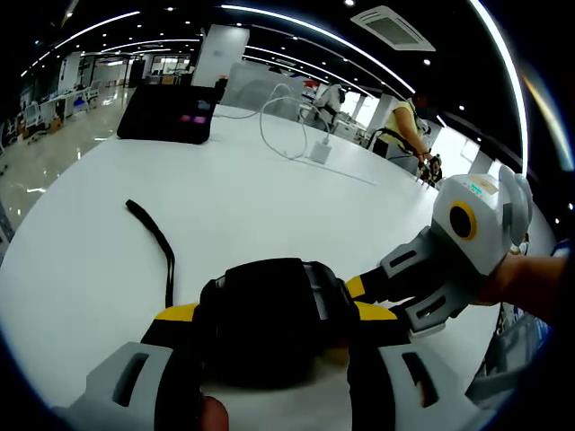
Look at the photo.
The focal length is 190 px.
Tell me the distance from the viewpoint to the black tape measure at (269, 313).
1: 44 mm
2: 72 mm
2
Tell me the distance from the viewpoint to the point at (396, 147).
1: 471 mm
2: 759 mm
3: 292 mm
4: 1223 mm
4
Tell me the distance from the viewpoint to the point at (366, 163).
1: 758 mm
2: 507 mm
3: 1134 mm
1
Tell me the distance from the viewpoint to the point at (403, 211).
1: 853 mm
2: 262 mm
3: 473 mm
3
